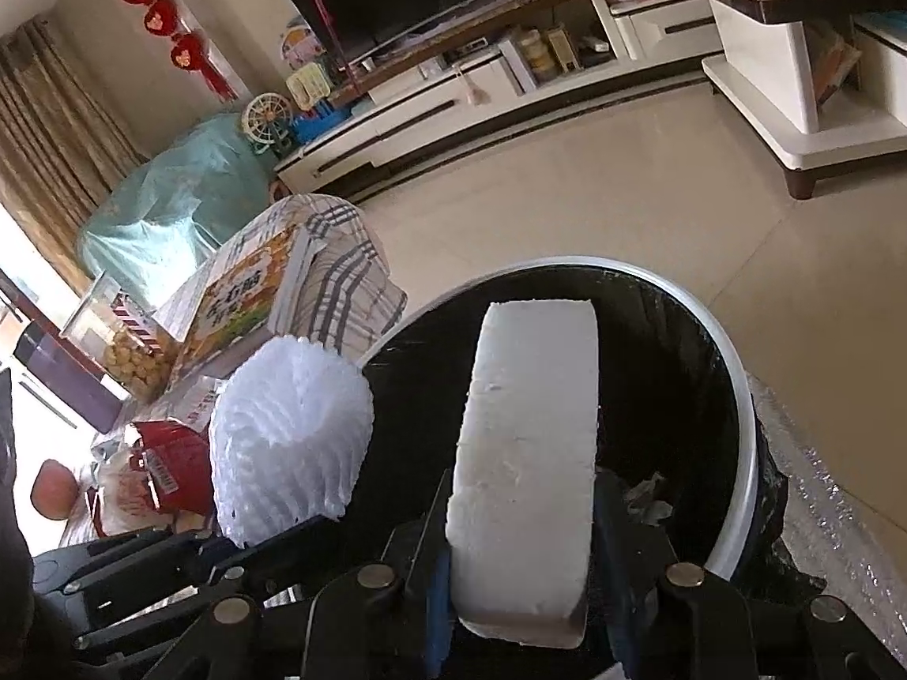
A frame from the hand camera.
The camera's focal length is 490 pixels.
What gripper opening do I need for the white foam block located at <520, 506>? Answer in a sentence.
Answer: That'd be about 0.028 m.
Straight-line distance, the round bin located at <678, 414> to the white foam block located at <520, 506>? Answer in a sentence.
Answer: They're about 0.142 m apart.
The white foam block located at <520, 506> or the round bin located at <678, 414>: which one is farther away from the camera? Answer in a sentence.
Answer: It would be the round bin.
